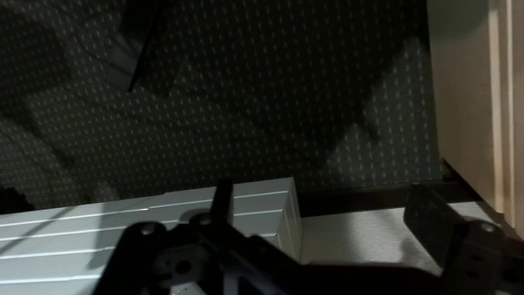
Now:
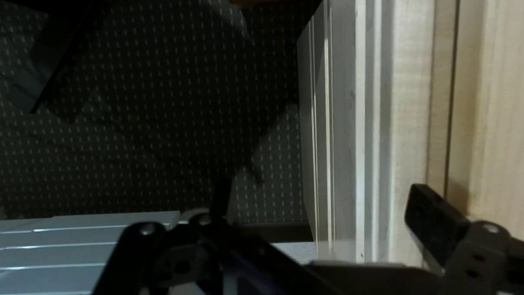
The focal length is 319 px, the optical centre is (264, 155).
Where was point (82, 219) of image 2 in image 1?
[193, 194]
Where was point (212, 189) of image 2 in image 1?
[318, 153]
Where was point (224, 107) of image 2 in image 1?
[326, 55]
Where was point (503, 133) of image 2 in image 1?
out of view
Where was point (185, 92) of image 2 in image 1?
[279, 44]
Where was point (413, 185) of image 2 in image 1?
moved
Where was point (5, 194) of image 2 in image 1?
[115, 177]
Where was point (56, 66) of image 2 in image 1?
[145, 37]
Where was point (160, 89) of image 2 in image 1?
[252, 46]
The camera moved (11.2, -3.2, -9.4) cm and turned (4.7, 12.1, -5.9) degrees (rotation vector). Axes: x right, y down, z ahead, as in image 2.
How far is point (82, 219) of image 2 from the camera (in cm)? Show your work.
Same point in image 1: (193, 194)
Lens distortion: small
With the camera's turn undone = (193, 194) rotated by (-4.7, -12.1, 5.9) degrees = (111, 213)
Disparity in x = 111 - 82 = 29 px
Pixels from centre = 111 - 264 = -153 px
Depth = (focal length * move right - pixels from centre * move ahead) / disparity = (319 * 11.2 - (-153) * (-9.4)) / 29 = (3572.8 - 1438.2) / 29 = 2134.6 / 29 = 73.6 cm
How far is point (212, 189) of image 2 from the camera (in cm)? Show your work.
Same point in image 1: (318, 153)
Lens distortion: small
With the camera's turn undone = (318, 153) rotated by (-4.7, -12.1, 5.9) degrees = (249, 181)
Disparity in x = 249 - 212 = 37 px
Pixels from centre = 249 - 264 = -15 px
Depth = (focal length * move right - pixels from centre * move ahead) / disparity = (319 * 11.2 - (-15) * (-9.4)) / 37 = (3572.8 - 141) / 37 = 3431.8 / 37 = 92.8 cm
